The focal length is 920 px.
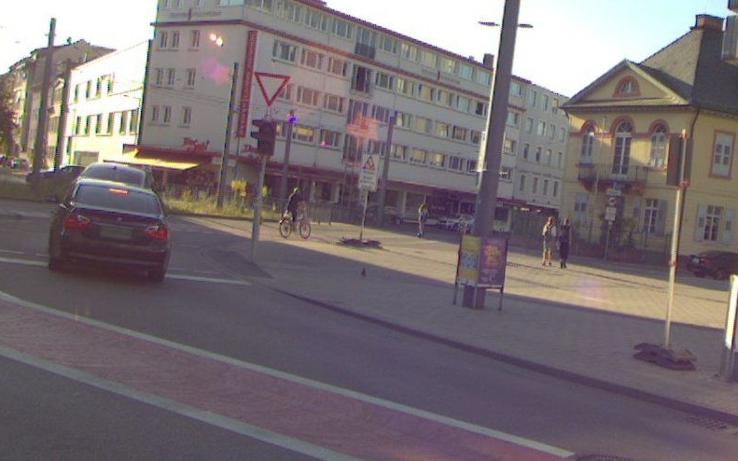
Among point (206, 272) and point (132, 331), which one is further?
point (206, 272)

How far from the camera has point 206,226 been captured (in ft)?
108

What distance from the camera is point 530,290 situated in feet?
78.5

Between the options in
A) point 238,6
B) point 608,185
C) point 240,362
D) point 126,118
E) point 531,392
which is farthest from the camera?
point 126,118

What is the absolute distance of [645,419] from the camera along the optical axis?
8653 mm

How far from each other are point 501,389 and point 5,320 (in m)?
5.01

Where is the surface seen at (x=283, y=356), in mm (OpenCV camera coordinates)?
(-855, 1234, 9422)

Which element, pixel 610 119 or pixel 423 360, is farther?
pixel 610 119

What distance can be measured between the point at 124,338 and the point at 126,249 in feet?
15.2

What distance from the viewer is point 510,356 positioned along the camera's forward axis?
1126 centimetres

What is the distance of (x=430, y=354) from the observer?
11.1 metres

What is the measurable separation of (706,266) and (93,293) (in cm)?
3536

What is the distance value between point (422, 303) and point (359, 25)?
6286 cm

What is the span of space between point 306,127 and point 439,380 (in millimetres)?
65097

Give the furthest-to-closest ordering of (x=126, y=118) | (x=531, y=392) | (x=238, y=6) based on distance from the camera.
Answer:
(x=126, y=118), (x=238, y=6), (x=531, y=392)

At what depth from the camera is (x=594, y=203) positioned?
5626 centimetres

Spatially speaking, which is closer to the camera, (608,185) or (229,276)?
(229,276)

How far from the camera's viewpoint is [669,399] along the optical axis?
9703 mm

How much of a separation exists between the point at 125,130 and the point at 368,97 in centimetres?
2060

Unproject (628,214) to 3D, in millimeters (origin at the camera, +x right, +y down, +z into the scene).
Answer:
(15492, -939, 53866)

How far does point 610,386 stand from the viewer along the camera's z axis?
1018cm

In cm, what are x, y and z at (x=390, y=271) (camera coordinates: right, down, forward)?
(59, 103, 2429)

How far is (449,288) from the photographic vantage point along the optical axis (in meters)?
20.5
